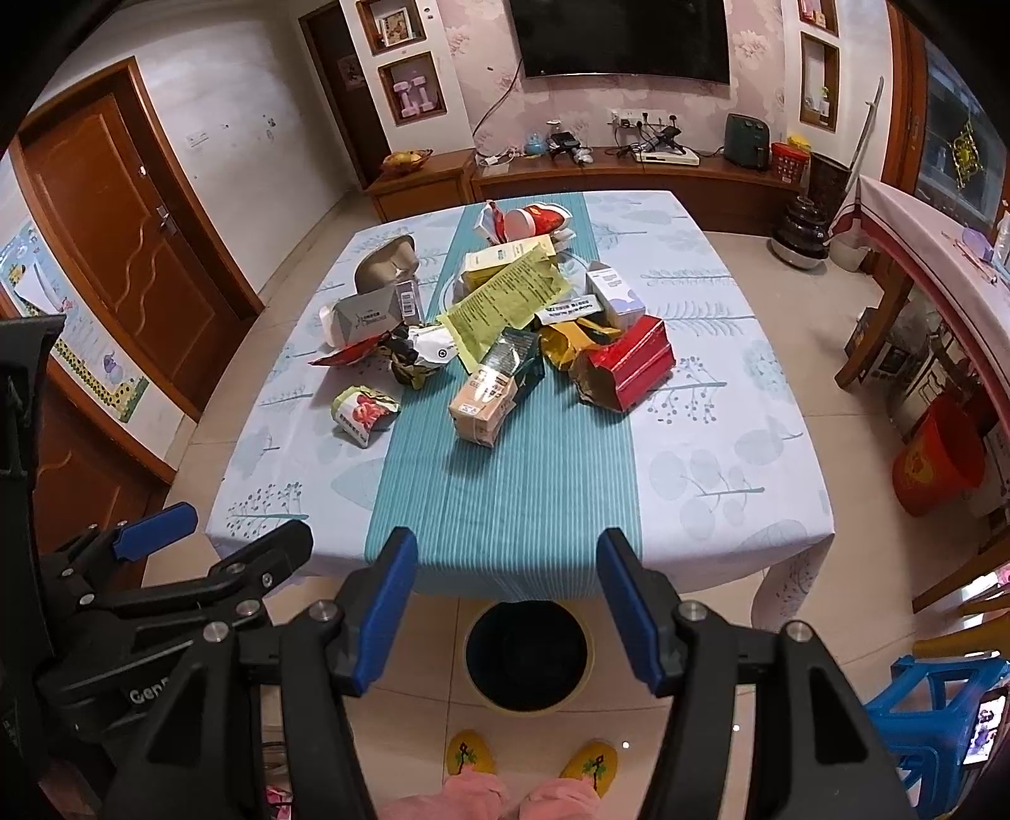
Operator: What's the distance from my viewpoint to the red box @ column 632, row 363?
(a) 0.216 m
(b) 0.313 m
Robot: b
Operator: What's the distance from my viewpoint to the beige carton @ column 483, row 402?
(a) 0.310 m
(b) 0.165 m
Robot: a
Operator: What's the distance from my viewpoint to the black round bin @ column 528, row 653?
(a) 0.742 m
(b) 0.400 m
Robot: a
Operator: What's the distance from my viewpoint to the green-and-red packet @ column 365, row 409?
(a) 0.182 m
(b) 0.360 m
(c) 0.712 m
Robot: b
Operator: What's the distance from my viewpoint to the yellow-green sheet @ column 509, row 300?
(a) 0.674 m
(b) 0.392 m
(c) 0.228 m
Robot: b
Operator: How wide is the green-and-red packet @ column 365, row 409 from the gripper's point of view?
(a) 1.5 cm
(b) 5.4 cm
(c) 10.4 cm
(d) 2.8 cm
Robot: b
